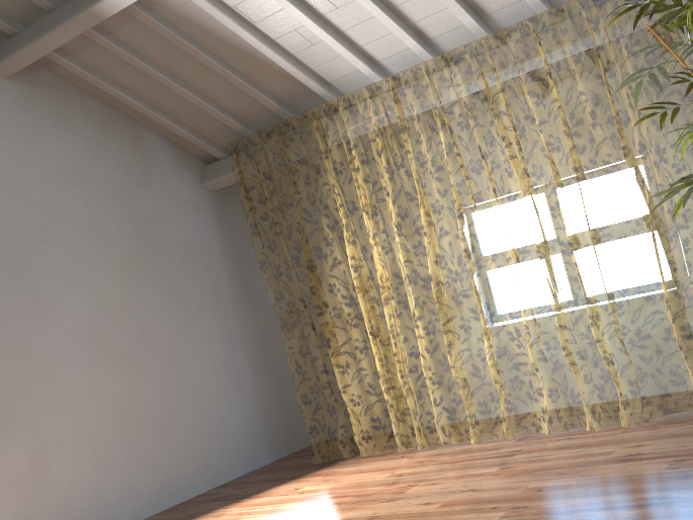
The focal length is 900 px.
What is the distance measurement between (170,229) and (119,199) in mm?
519

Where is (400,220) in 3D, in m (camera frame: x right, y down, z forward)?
(0.94, -0.70, 15.75)

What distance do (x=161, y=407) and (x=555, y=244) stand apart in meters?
8.60

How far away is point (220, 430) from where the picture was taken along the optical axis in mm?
7050

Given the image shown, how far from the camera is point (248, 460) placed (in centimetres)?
722

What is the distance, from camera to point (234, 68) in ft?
20.9

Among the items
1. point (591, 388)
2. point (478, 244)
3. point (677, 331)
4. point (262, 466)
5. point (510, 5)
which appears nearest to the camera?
point (510, 5)

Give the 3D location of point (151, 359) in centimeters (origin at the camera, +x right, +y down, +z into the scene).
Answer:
(-145, 74, 665)

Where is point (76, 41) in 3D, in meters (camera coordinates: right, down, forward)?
(-1.89, -1.52, 6.17)

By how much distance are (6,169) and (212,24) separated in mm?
1703

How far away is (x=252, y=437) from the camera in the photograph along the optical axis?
7321 millimetres

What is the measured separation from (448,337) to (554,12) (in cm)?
1114

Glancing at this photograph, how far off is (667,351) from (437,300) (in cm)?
1057

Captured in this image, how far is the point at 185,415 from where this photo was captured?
680 cm

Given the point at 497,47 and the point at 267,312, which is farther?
the point at 497,47

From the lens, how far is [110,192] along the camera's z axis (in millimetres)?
6690

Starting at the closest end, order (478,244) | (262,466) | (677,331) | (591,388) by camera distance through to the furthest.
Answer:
(262,466) → (591,388) → (478,244) → (677,331)

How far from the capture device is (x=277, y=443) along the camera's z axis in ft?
24.8

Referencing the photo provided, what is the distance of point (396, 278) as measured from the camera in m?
16.1

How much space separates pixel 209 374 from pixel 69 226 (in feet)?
5.39

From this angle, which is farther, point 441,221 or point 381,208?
point 381,208

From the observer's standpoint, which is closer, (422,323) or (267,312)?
(267,312)

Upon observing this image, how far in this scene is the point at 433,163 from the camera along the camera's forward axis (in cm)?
1518
